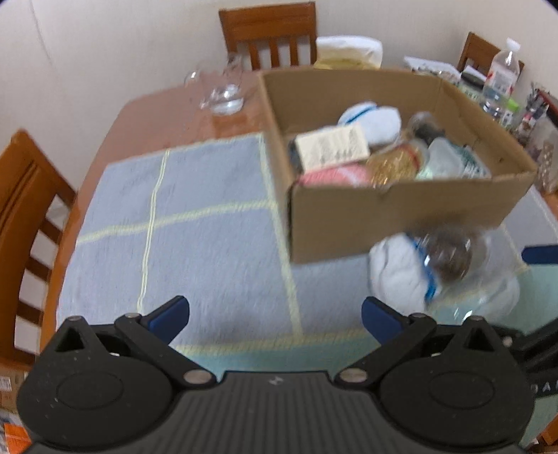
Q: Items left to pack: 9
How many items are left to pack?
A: 9 items
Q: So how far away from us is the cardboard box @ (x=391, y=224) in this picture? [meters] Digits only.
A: 0.202
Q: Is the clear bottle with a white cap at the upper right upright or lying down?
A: Upright
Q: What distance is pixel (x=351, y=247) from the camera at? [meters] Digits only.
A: 0.227
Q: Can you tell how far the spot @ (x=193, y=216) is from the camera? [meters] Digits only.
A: 0.288
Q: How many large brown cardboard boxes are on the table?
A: There is one large brown cardboard box on the table.
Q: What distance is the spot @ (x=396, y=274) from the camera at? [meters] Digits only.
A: 0.198
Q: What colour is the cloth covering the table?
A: Blue-grey
